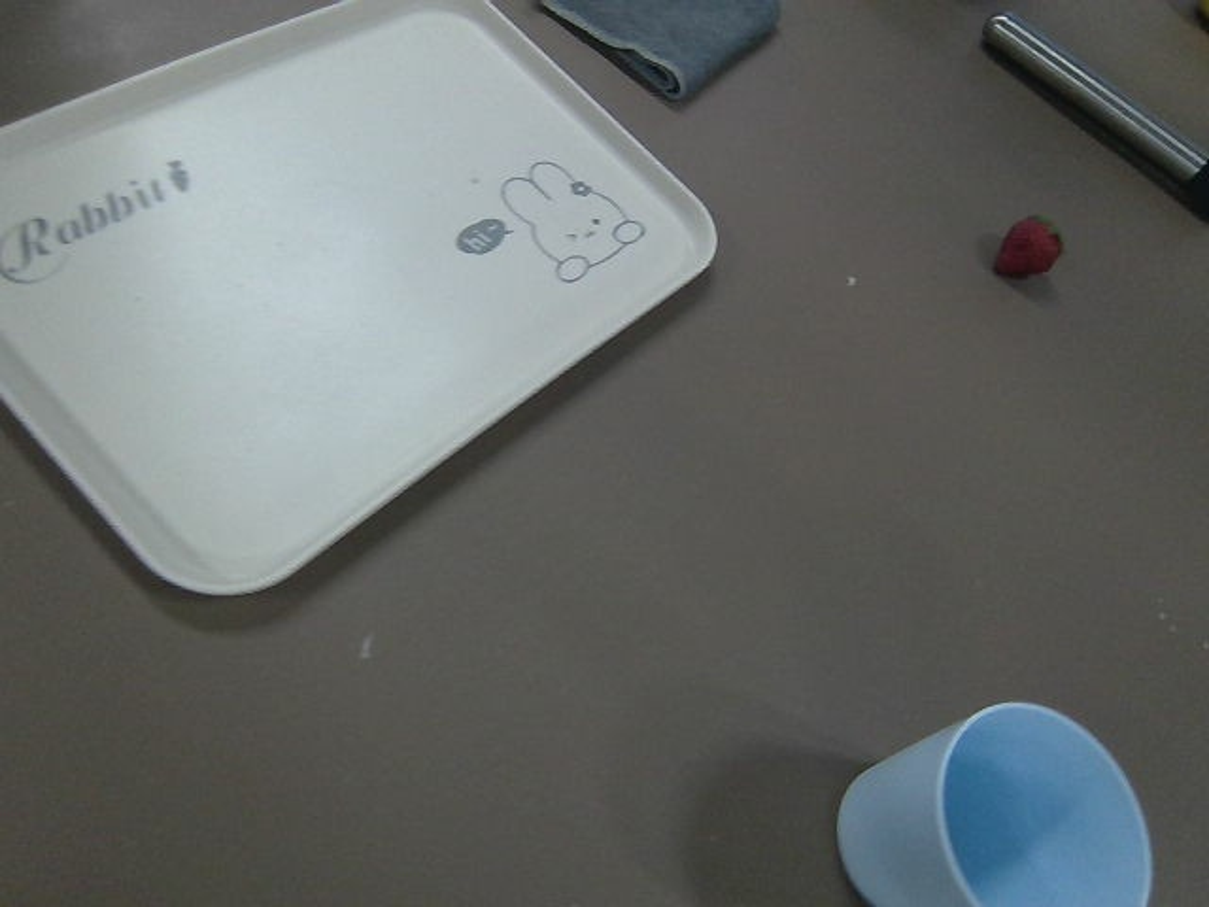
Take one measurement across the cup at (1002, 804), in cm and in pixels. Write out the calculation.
True size: about 9.8 cm
Edge pixels: (841, 804), (1138, 804)
Size in the image = 1138 - 841 = 297 px
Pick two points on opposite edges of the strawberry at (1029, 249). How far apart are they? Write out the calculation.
True size: about 3.0 cm
Edge pixels: (1005, 237), (1054, 262)
Size in the image = sqrt((1054 - 1005)^2 + (262 - 237)^2) = 55 px
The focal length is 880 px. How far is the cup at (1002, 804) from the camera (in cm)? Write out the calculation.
Depth = focal length * true size / size in the image = 880 * 9.8 / 297 = 29.0 cm
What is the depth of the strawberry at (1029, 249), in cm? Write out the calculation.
Depth = focal length * true size / size in the image = 880 * 3.0 / 55 = 48.0 cm
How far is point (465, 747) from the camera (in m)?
0.31
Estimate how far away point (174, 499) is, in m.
0.32
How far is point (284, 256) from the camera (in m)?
0.38
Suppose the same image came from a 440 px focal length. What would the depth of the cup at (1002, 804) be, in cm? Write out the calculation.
Depth = focal length * true size / size in the image = 440 * 9.8 / 297 = 14.5 cm
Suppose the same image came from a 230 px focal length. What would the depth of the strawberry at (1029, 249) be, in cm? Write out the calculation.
Depth = focal length * true size / size in the image = 230 * 3.0 / 55 = 12.5 cm
